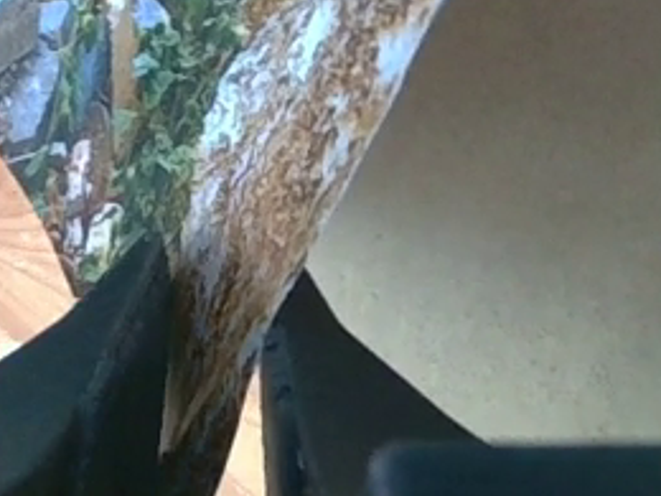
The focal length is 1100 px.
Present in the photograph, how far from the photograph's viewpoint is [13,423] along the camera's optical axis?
0.083m

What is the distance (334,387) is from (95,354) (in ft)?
0.074

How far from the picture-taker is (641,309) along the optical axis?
180 mm

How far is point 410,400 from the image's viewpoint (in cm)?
9.1

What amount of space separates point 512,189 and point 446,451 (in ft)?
0.509

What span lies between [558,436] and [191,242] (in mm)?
87

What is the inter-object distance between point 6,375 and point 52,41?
0.419ft

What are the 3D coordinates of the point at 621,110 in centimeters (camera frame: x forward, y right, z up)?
(17.3, 4.5, 2.2)

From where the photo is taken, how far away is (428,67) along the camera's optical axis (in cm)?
19.1

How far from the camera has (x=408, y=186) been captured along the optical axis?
199mm

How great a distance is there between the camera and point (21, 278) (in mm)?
277

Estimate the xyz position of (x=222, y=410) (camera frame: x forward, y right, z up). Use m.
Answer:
(0.122, -0.012, -0.017)

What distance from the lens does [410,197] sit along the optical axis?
0.655 feet

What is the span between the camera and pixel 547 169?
183mm

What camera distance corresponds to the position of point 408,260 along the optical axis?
0.666 feet

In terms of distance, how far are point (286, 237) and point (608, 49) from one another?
76 millimetres

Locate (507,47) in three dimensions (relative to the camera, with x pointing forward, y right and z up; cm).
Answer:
(18.1, 2.9, 3.4)
